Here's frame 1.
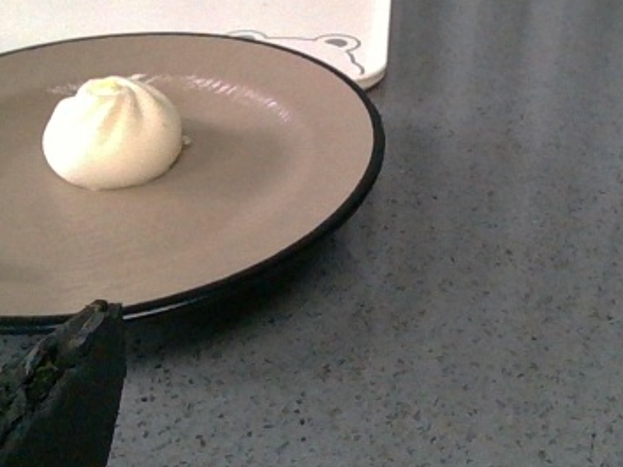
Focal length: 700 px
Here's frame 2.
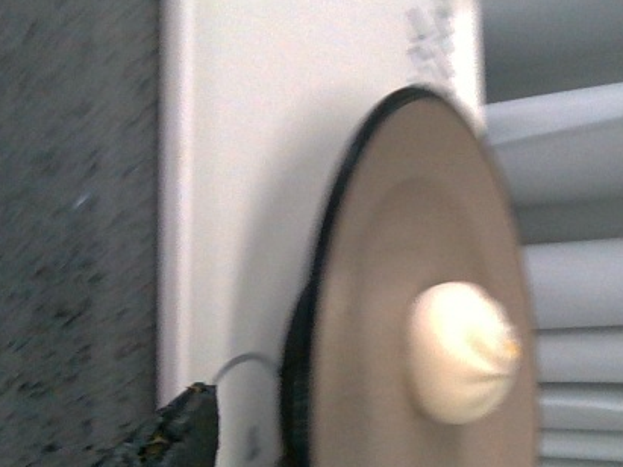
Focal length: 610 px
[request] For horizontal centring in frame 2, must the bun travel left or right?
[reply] left
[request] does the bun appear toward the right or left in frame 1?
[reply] left
